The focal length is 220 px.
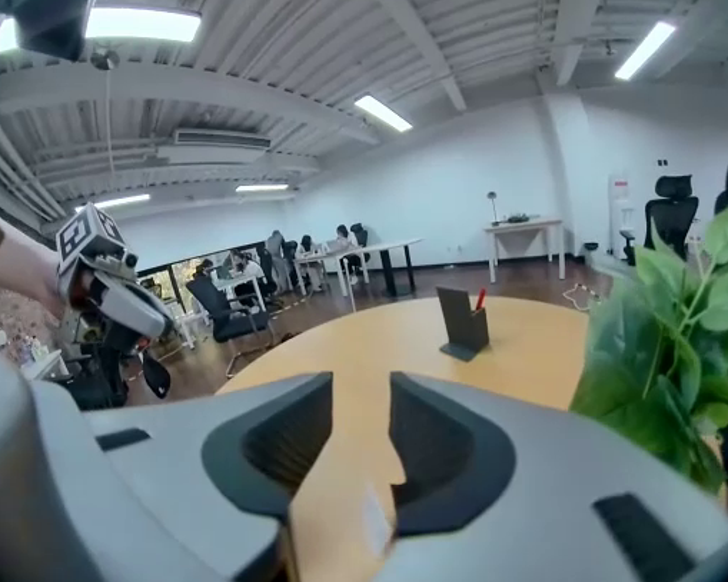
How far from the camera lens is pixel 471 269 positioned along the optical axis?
3.49 meters

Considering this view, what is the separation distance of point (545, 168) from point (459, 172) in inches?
54.94

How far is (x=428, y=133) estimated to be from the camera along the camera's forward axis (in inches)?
123.50

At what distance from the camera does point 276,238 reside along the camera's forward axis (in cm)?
466.0

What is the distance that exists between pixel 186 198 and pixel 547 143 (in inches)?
264.17

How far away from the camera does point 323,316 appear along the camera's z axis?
3071 millimetres

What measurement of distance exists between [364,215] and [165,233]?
14.885 feet

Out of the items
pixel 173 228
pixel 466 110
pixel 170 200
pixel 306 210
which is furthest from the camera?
pixel 306 210

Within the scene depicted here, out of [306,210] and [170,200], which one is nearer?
[170,200]

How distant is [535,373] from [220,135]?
3644 millimetres

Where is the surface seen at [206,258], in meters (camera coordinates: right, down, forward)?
(-3.829, -0.720, 4.490)

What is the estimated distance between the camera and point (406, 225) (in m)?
4.08

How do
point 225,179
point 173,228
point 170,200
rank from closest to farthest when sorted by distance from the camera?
1. point 170,200
2. point 173,228
3. point 225,179

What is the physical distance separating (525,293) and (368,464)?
2.62 meters

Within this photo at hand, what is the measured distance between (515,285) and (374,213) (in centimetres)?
306.2

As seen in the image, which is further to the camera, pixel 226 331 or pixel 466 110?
pixel 466 110

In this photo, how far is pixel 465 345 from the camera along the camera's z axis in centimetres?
47.0

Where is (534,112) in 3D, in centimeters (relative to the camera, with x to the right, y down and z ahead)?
(264.8, -263.3, 210.7)

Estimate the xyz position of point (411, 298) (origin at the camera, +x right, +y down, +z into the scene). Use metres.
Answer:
(0.658, 0.106, 2.981)

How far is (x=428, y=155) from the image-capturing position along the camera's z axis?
330.5 cm

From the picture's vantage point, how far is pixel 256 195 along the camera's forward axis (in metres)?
4.77

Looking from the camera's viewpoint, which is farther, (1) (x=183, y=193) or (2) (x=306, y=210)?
(2) (x=306, y=210)

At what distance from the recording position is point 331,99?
2344mm
